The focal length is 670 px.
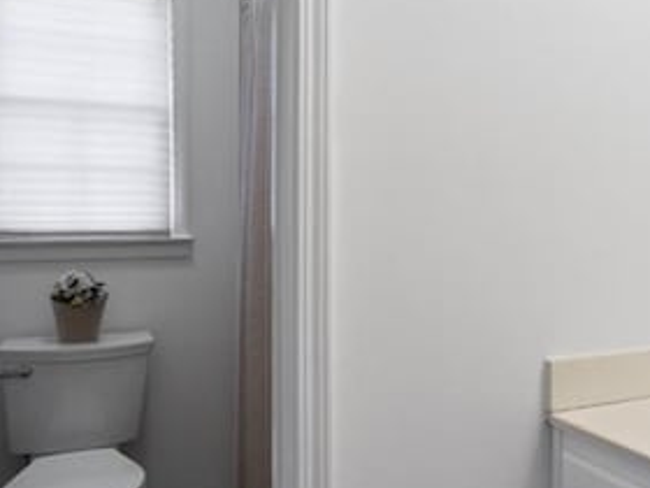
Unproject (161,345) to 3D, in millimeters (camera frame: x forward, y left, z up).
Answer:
(2550, 543, -344)

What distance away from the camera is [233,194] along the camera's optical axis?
2.60 metres

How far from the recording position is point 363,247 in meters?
1.12

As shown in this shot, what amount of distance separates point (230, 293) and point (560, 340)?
5.19 feet

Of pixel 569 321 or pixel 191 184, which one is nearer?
pixel 569 321

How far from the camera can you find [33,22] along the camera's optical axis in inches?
95.0

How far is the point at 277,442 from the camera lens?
1178mm

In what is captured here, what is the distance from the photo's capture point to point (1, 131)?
7.92 ft

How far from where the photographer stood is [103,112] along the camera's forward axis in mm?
2487

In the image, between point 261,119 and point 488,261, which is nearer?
point 488,261

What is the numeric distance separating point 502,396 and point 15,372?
1651mm

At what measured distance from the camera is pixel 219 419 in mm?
2637

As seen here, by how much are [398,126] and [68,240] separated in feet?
5.30

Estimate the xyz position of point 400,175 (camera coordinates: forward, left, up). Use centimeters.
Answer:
(113, -13, 12)

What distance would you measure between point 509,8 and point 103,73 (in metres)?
1.71

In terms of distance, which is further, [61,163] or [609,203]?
[61,163]

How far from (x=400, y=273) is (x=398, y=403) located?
8.7 inches

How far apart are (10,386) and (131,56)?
1.14 meters

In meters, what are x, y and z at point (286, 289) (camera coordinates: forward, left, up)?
(1.11, 0.05, -0.07)

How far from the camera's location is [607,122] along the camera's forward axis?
1252 mm

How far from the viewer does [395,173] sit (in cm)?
113
